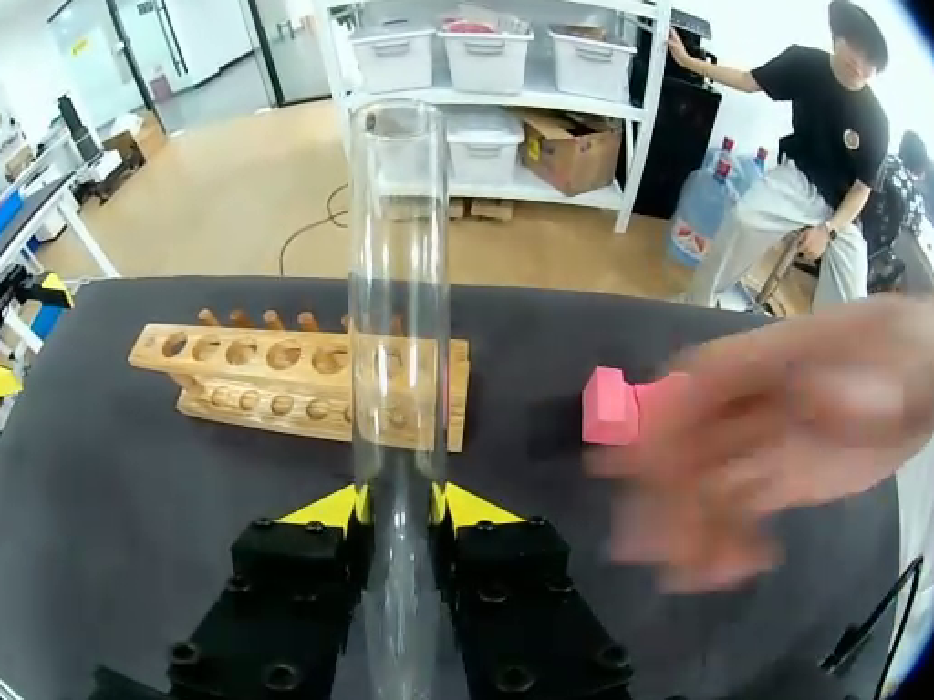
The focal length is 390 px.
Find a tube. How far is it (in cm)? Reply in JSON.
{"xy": [396, 133], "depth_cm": 8.9}
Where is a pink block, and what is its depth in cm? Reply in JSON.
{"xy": [608, 401], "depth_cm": 23.0}
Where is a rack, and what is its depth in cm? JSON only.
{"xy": [446, 95], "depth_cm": 111.8}
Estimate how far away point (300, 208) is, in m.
1.816
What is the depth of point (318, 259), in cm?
157.9
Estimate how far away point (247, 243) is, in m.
1.725
